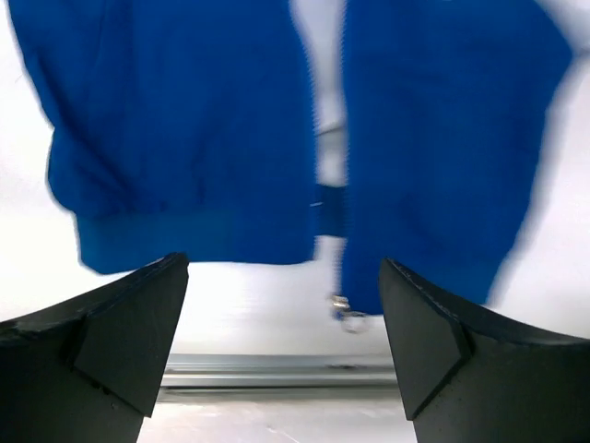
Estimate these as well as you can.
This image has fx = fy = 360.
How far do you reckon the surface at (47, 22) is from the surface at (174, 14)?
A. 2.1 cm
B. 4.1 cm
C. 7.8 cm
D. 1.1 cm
C
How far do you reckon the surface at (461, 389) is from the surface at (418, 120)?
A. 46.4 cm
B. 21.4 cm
B
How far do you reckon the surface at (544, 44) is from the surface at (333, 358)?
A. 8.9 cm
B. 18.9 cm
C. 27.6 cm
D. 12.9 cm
C
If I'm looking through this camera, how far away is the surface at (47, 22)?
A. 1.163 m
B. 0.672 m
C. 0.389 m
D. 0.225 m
D
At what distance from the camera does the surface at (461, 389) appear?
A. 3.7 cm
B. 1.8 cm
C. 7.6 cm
C
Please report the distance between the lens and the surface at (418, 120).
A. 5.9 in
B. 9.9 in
B
